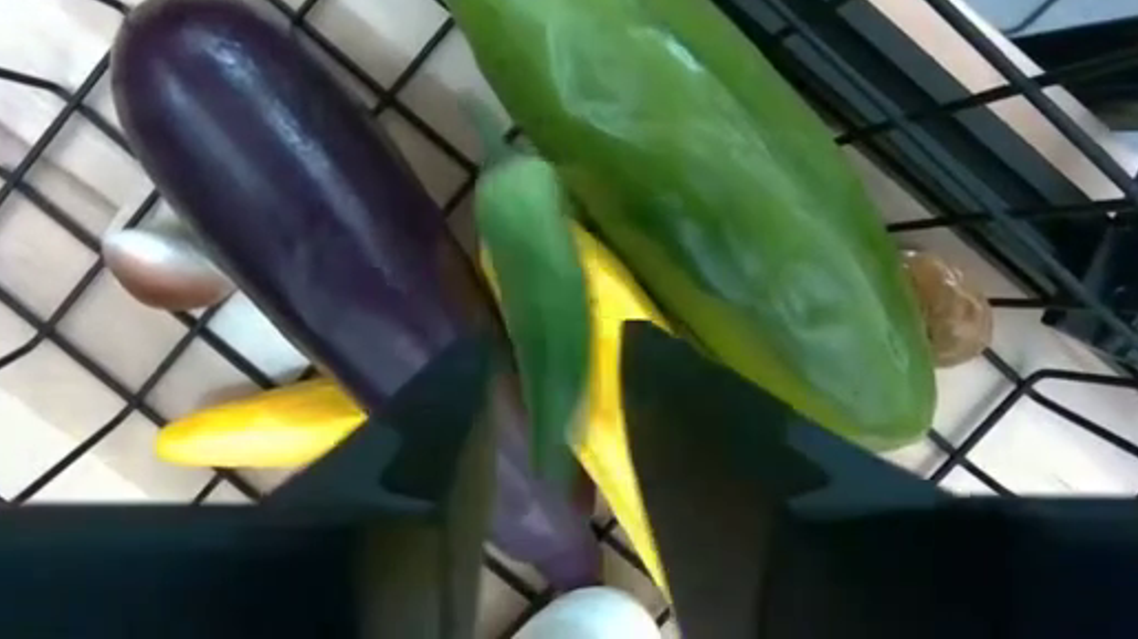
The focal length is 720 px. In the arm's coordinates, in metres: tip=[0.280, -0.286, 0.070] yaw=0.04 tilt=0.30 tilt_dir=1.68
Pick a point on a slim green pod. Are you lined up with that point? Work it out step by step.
Slim green pod: at (533, 317)
Where the gripper would land: (566, 322)
Gap right in the image ~ -0.006 m
Gap up in the image ~ 0.001 m
Image right, in the arm's axes = (cos(yaw), sin(yaw)) = (cos(0.04), sin(0.04)) = (0.999, 0.040)
Image up, in the arm's axes = (-sin(yaw), cos(yaw)) = (-0.040, 0.999)
Move = gap right * image right + gap up * image up = -0.006 * (0.999, 0.040) + 0.001 * (-0.040, 0.999) = (-0.006, 0.001) m
Goal = tip + move = (0.280, -0.286) + (-0.006, 0.001) = (0.274, -0.285) m
Distance to move = sqrt((-0.006)**2 + 0.001**2) = 0.006 m
Lined up (within 0.02 m)? 0.006 < 0.02, so yes
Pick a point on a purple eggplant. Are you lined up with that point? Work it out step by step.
Purple eggplant: at (292, 200)
Where the gripper would land: (566, 322)
Gap right in the image ~ -0.054 m
Gap up in the image ~ 0.024 m
Image right, in the arm's axes = (cos(yaw), sin(yaw)) = (cos(0.04), sin(0.04)) = (0.999, 0.040)
Image up, in the arm's axes = (-sin(yaw), cos(yaw)) = (-0.040, 0.999)
Move = gap right * image right + gap up * image up = -0.054 * (0.999, 0.040) + 0.024 * (-0.040, 0.999) = (-0.055, 0.022) m
Goal = tip + move = (0.280, -0.286) + (-0.055, 0.022) = (0.225, -0.264) m
Distance to move = sqrt((-0.055)**2 + 0.022**2) = 0.059 m
Lined up (within 0.02 m)? 0.059 >= 0.02, so no
